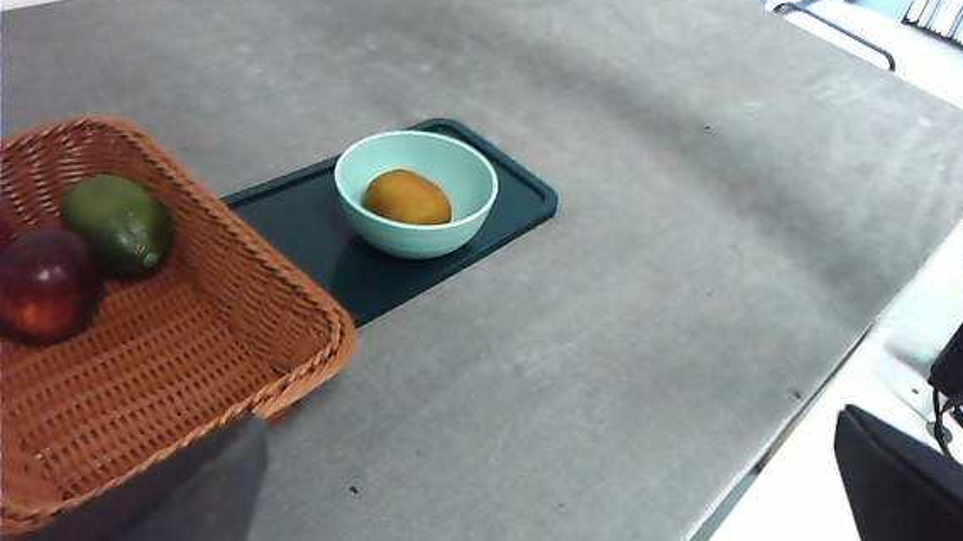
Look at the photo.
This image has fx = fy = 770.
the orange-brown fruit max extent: 65 mm.
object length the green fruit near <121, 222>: 77 mm.
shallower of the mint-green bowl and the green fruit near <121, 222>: The green fruit.
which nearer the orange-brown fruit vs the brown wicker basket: The brown wicker basket.
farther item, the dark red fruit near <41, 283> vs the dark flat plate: The dark flat plate.
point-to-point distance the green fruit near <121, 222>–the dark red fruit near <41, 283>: 63 mm.
